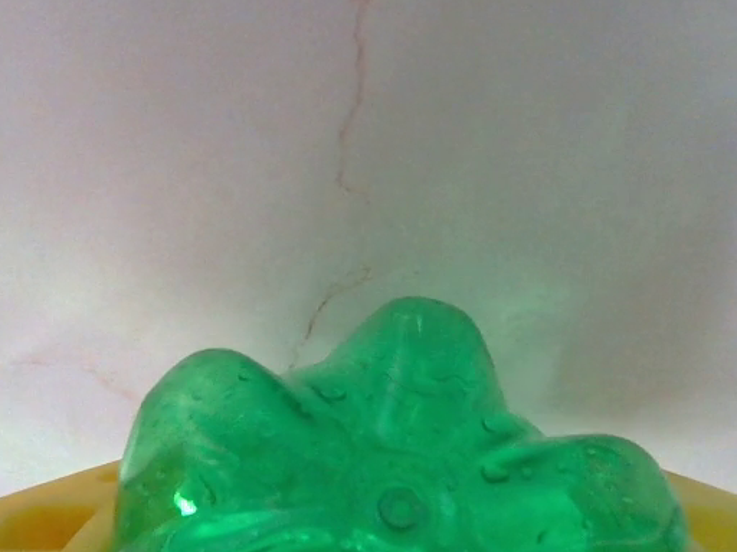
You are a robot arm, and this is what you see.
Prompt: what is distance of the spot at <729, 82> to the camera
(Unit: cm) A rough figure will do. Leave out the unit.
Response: 7

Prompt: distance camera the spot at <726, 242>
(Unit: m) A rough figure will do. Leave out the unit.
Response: 0.08

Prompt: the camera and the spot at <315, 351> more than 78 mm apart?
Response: yep

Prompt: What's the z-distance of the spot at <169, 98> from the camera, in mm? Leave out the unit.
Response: 91

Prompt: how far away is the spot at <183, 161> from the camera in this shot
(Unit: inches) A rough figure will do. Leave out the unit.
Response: 4

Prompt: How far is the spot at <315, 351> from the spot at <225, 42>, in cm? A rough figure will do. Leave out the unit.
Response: 6

